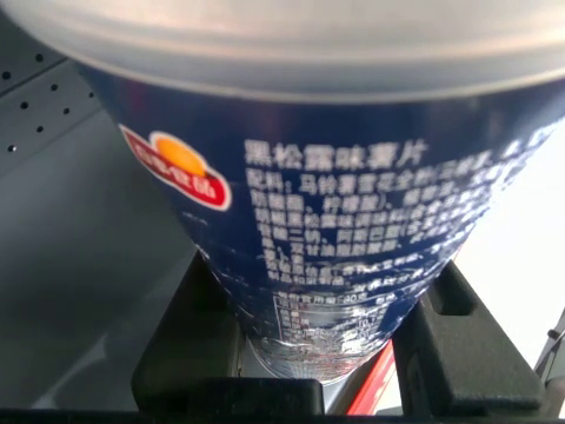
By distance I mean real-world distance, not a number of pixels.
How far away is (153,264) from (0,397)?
10.7 cm

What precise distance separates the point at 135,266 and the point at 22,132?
13.3 centimetres

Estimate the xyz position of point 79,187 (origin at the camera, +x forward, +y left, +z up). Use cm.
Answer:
(28.3, 15.0, 1.8)

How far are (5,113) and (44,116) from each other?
28 mm

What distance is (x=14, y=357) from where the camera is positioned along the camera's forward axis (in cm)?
21.6

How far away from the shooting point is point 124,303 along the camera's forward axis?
0.791ft

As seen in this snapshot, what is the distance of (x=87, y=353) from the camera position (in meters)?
0.222

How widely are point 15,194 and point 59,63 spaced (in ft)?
0.328

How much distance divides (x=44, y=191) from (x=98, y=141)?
0.057m

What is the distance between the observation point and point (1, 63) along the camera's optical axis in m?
0.244

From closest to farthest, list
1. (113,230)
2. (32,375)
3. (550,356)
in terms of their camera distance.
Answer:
(32,375)
(113,230)
(550,356)

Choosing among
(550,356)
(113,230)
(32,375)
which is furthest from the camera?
(550,356)

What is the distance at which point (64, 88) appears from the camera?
289mm

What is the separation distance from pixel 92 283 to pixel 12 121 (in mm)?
130

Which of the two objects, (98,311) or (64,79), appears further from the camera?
(64,79)

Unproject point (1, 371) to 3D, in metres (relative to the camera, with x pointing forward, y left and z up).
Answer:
(0.212, 0.157, -0.089)

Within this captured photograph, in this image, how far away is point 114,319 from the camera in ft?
0.769

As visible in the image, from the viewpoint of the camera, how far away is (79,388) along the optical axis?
21.3 cm

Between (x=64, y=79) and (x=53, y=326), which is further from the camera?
(x=64, y=79)

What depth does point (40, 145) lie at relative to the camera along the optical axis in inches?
11.64

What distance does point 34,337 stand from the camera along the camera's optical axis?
0.733ft

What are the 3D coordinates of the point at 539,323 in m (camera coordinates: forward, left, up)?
(0.419, -0.284, -0.123)

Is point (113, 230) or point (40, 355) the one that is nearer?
point (40, 355)
